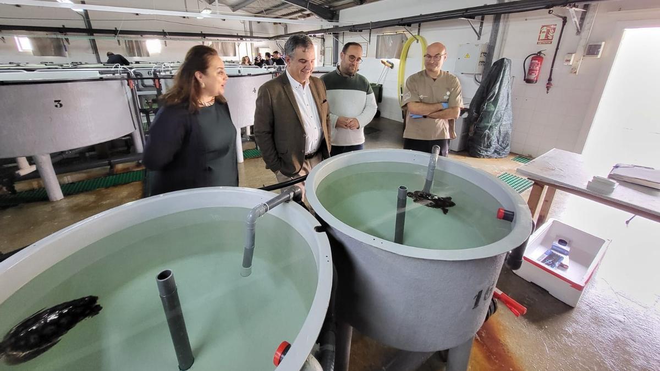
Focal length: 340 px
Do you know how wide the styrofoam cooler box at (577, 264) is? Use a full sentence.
Edge to edge, the styrofoam cooler box at (577, 264) spans 0.5 meters.
